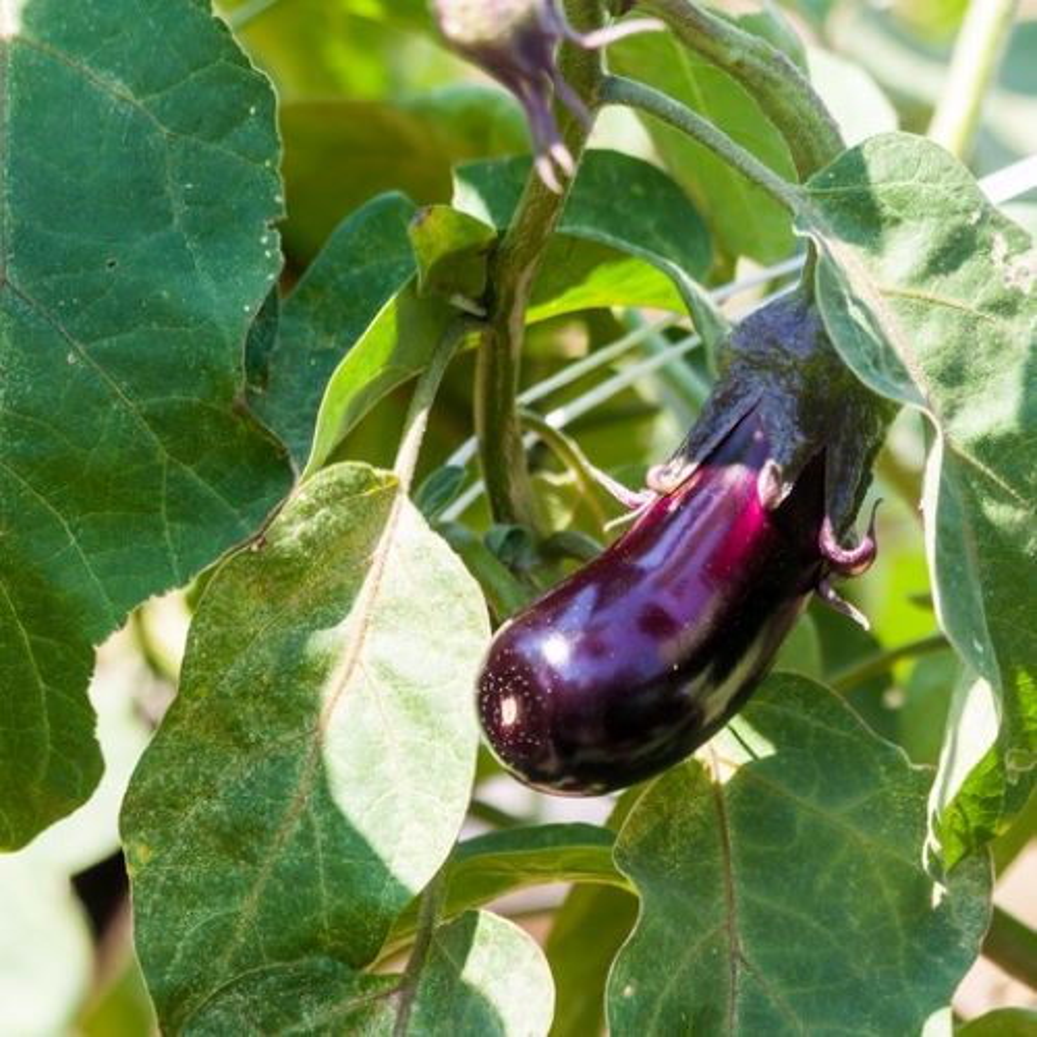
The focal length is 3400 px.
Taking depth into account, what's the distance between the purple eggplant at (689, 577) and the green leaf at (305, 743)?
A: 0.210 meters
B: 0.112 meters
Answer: B
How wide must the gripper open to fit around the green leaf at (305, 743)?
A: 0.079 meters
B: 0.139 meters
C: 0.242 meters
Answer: A
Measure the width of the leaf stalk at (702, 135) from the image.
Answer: 0.006 meters.
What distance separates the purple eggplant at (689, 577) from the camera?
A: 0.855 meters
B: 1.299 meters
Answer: A
